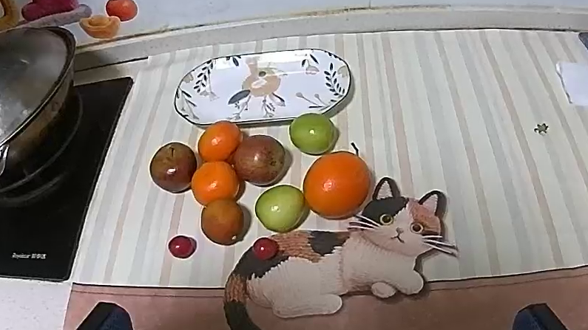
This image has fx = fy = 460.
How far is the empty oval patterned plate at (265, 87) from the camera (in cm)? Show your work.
Actual span: about 28.9 cm
Edge pixels: (174, 96), (353, 81)
Span in pixels = sqrt((353 - 174)^2 + (96 - 81)^2) = 180 px
Depth = focal length * actual span / span in pixels = 460 * 28.9 / 180 = 73.9 cm
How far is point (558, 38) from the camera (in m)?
0.766
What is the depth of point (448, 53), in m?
0.752
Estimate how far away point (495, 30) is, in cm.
78.7
